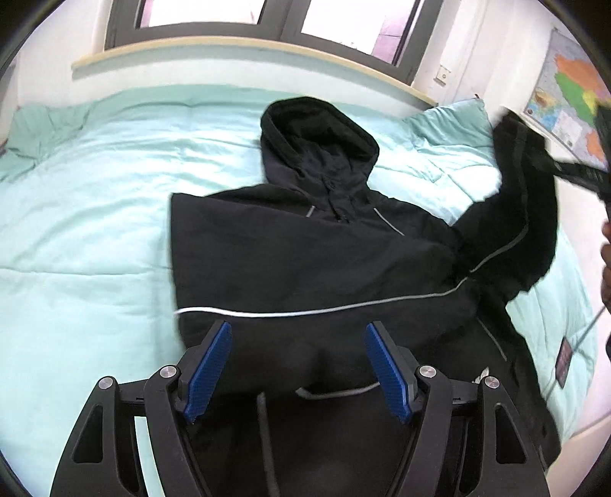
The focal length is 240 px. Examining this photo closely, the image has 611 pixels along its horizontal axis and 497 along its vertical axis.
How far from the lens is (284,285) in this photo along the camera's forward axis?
9.36 inches

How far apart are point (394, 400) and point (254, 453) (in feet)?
0.479

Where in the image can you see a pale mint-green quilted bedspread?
(95,199)

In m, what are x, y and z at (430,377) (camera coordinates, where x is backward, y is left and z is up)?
(-0.069, -0.047, -0.043)

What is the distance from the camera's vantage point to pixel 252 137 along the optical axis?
1.546 feet

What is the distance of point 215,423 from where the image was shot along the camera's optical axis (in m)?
0.151

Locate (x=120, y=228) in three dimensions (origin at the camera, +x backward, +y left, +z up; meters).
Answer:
(-0.239, 0.236, 0.040)

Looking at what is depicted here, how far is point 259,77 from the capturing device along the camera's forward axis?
561 mm

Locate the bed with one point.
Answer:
(76,199)

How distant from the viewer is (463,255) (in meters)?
0.362

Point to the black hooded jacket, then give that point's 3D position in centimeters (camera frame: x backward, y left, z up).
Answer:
[305, 244], at (-27.4, -0.5, 1.7)

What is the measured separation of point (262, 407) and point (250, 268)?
133mm

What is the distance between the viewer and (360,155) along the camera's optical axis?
0.457 metres

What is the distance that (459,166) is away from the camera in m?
0.601

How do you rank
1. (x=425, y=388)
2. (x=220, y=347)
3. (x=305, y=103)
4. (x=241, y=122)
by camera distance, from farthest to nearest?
1. (x=241, y=122)
2. (x=305, y=103)
3. (x=220, y=347)
4. (x=425, y=388)

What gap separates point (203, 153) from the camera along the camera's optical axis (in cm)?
38.7

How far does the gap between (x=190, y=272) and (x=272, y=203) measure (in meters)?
0.153

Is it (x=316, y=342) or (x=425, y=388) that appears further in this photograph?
(x=316, y=342)

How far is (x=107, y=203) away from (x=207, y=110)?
389 millimetres

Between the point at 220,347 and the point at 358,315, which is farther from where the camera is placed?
the point at 358,315
